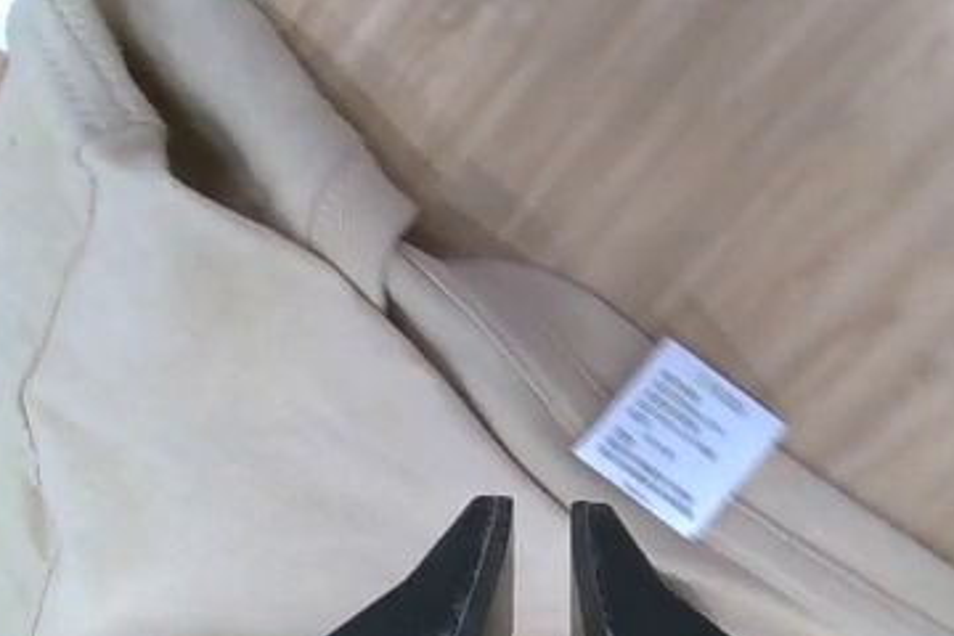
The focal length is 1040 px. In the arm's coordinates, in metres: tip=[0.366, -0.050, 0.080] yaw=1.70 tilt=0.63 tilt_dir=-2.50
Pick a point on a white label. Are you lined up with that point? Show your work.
White label: at (685, 438)
Spot straight below the gripper: (650, 390)
Gap right in the picture ≈ 0.008 m
Gap up in the picture ≈ -0.009 m
Picture right, in the arm's axes = (cos(yaw), sin(yaw)) = (cos(1.70), sin(1.70)) = (-0.129, 0.992)
Picture up, in the arm's axes = (-sin(yaw), cos(yaw)) = (-0.992, -0.129)
Move = gap right × picture right + gap up × picture up = 0.008 × (-0.129, 0.992) + (-0.009) × (-0.992, -0.129) = (0.008, 0.009) m
Goal = tip + move = (0.366, -0.050) + (0.008, 0.009) = (0.374, -0.041) m
Length of the move = √(0.008² + 0.009²) = 0.012 m
Lined up (within 0.02 m)? 0.012 < 0.02, so yes
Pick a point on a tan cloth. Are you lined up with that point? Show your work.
Tan cloth: at (218, 406)
Spot straight below the gripper: (650, 390)
Gap right in the picture ≈ -0.094 m
Gap up in the picture ≈ -0.011 m
Picture right, in the arm's axes = (cos(yaw), sin(yaw)) = (cos(1.70), sin(1.70)) = (-0.129, 0.992)
Picture up, in the arm's axes = (-sin(yaw), cos(yaw)) = (-0.992, -0.129)
Move = gap right × picture right + gap up × picture up = -0.094 × (-0.129, 0.992) + (-0.011) × (-0.992, -0.129) = (0.023, -0.092) m
Goal = tip + move = (0.366, -0.050) + (0.023, -0.092) = (0.389, -0.142) m
Length of the move = √(0.023² + (-0.092)²) = 0.095 m
Lined up (within 0.02 m)? 0.095 ≥ 0.02, so no
